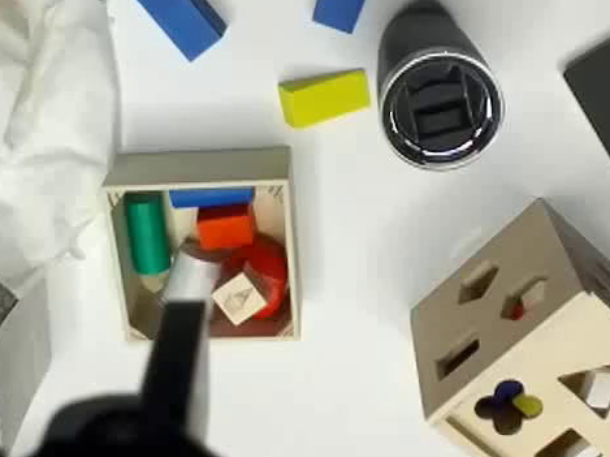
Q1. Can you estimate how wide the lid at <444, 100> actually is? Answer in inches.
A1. about 2.7 inches

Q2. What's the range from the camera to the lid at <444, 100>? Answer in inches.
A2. about 21.8 inches

